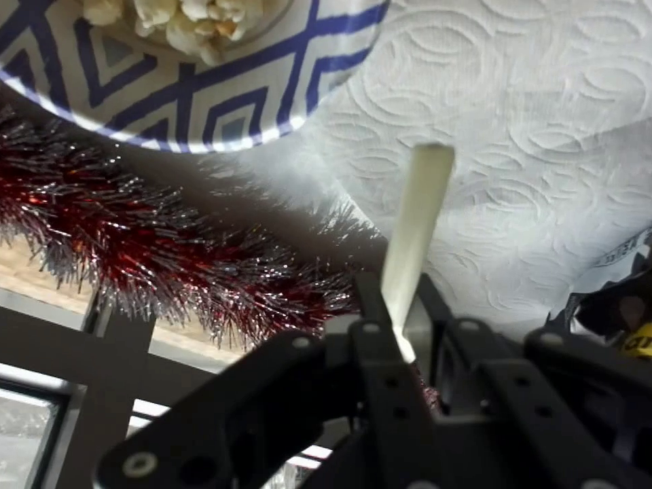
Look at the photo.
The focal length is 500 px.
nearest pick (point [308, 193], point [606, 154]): point [606, 154]
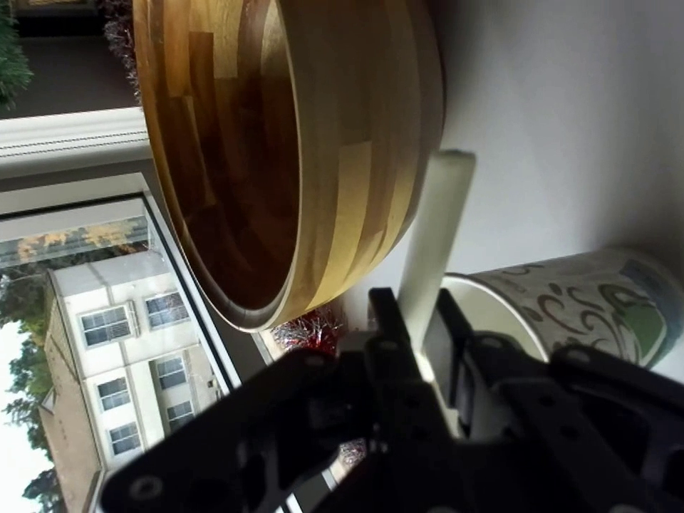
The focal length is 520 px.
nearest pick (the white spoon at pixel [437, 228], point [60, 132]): the white spoon at pixel [437, 228]
